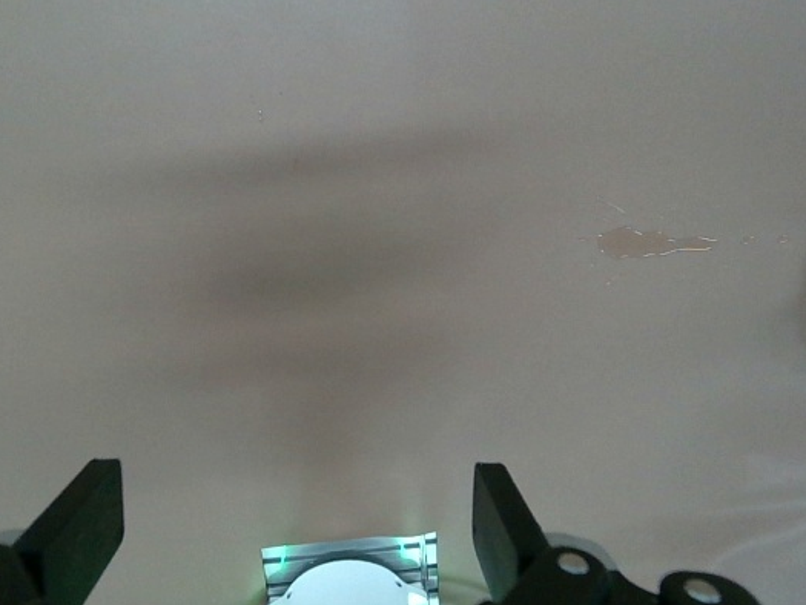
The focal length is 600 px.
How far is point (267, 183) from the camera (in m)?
0.503
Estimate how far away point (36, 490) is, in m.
0.603
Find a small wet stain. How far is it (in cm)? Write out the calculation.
Position in the image: (625, 243)
Edges: (597, 242), (716, 242)
Span in pixels = 716 - 597 = 119 px
Physical span ~ 11.2 cm
Distance from the camera = focal length * physical span / span in pixels = 600 * 11.2 / 119 = 56.5 cm
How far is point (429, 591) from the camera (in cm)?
68.5
